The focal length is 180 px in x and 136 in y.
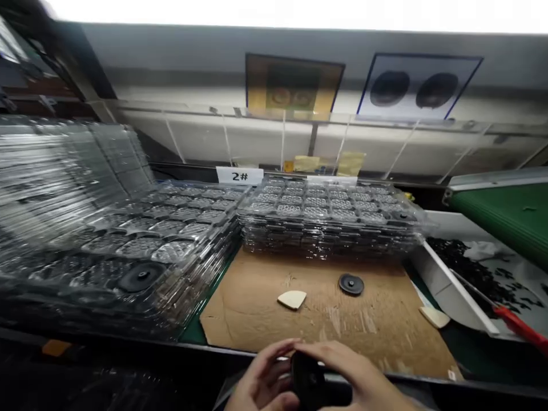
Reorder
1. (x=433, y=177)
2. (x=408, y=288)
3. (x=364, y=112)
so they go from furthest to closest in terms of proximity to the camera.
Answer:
(x=433, y=177) → (x=364, y=112) → (x=408, y=288)

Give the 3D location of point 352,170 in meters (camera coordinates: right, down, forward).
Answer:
(0.323, -0.194, 0.699)

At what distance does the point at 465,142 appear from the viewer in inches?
22.70

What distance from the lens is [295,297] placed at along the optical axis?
40.7 centimetres

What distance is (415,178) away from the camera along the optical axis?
0.682m

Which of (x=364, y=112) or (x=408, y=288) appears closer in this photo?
(x=408, y=288)

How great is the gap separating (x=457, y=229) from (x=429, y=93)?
63.0 cm

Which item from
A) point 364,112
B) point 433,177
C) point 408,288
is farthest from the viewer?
point 433,177

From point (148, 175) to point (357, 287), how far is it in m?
0.787

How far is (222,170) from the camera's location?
32.24 inches

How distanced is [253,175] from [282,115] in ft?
1.067

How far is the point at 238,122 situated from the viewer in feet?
2.121

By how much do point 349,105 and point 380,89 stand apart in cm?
11.3

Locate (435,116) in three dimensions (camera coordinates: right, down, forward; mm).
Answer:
(555, -404, 553)

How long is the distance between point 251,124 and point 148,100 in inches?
14.88

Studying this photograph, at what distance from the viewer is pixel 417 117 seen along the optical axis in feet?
1.835

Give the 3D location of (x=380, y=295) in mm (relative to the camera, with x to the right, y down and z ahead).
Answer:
(269, 299, 421)

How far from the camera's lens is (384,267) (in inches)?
19.40

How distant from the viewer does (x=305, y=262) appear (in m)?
0.526

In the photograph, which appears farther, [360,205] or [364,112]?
[364,112]

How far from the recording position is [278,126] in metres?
0.632

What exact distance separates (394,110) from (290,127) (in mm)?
364

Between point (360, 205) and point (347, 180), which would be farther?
point (347, 180)
